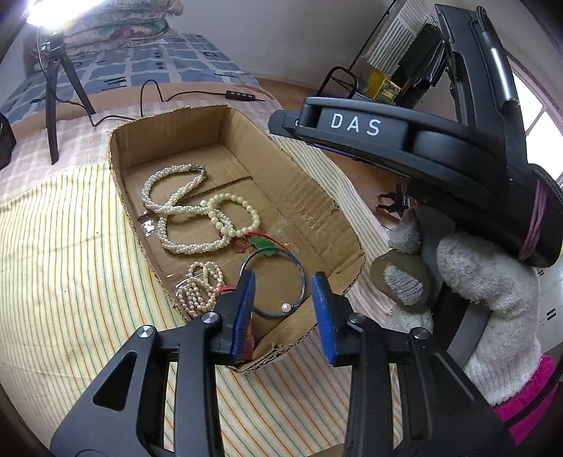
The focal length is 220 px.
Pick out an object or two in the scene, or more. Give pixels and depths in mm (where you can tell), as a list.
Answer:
- thin silver metal bangle (273,281)
- open brown cardboard box (310,197): 238 mm
- thick twisted white pearl necklace (172,204)
- white knitted glove (509,293)
- single white pearl earring (287,308): 193 mm
- red cord (272,237)

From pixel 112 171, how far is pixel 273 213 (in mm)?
183

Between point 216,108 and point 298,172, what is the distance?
0.140 metres

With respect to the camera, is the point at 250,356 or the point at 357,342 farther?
the point at 250,356

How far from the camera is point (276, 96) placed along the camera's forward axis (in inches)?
53.11

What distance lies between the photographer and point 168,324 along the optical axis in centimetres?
14.9

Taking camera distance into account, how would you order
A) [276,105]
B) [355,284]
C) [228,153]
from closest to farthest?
[355,284], [228,153], [276,105]

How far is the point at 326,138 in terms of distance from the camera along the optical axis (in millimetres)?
75

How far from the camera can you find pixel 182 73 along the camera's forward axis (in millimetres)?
459

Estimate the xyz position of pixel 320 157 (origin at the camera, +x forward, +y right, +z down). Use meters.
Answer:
(0.378, 0.068, -0.117)

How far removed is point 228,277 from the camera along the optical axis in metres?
0.192

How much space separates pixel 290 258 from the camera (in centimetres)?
22.9

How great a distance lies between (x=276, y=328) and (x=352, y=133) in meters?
0.169

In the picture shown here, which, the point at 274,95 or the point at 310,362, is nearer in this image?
the point at 310,362

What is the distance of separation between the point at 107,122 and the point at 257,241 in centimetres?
32.0

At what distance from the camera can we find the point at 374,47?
119.0 cm

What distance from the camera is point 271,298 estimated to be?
19.6cm

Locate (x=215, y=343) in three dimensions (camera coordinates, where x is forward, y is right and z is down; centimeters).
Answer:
(6.8, -2.4, 4.4)
